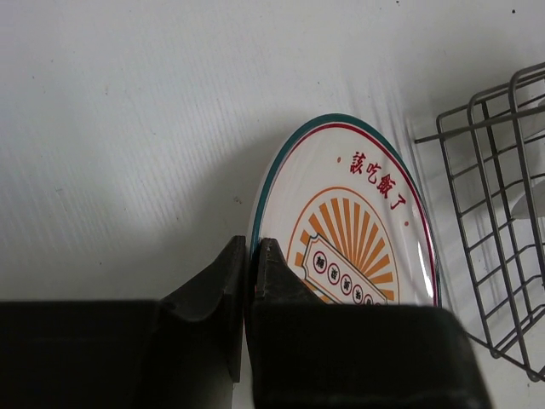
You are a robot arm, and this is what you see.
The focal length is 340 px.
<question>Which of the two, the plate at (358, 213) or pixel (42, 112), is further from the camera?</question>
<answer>The plate at (358, 213)</answer>
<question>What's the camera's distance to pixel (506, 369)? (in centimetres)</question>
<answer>32.4cm</answer>
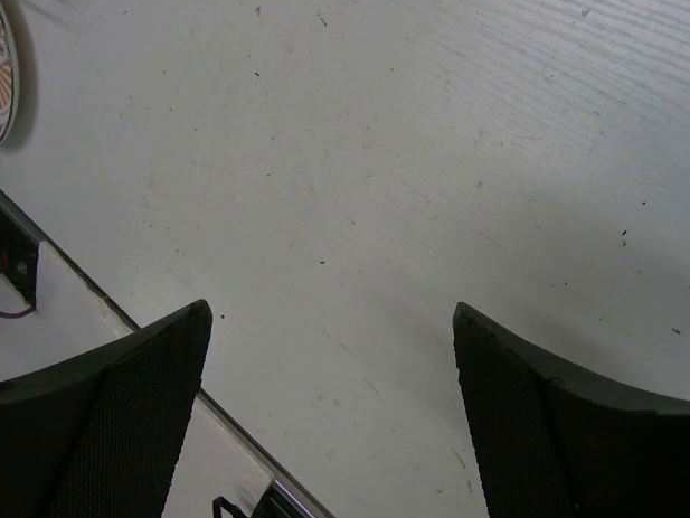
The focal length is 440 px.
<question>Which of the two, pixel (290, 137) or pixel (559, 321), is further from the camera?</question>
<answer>Pixel (290, 137)</answer>
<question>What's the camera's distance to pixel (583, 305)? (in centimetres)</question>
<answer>24.1cm</answer>
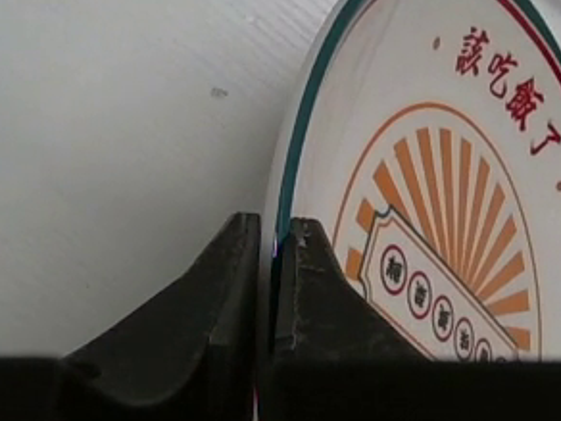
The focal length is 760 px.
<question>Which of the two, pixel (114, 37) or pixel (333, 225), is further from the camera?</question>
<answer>Pixel (114, 37)</answer>
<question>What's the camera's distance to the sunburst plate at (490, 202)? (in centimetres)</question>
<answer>22.9cm</answer>
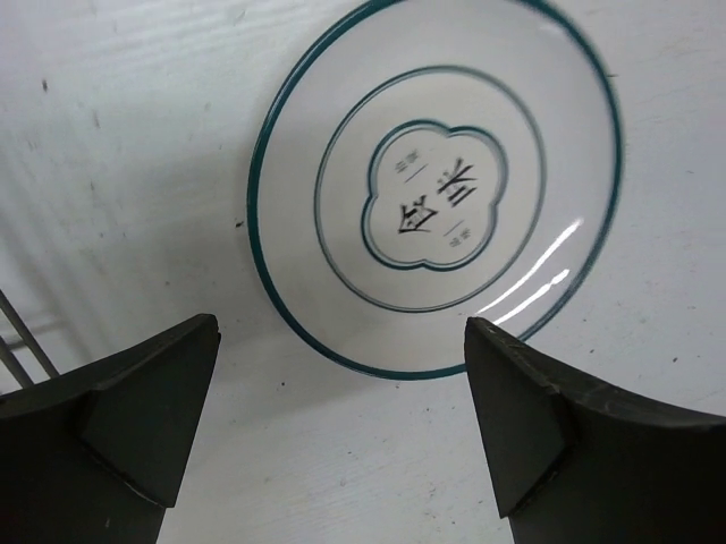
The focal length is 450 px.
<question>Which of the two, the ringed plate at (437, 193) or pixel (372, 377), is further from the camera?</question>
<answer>Pixel (372, 377)</answer>
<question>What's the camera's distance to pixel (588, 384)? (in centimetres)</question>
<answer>8.8cm</answer>
